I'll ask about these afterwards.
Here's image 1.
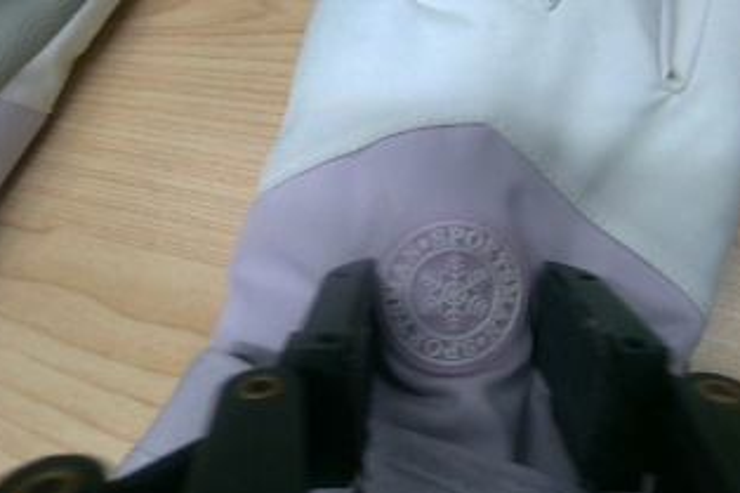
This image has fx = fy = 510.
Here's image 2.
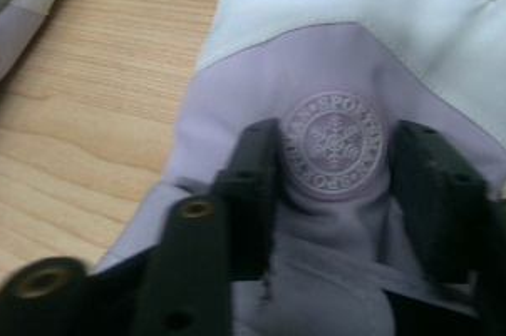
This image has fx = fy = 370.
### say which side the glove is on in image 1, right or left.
Right

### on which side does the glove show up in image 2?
Right

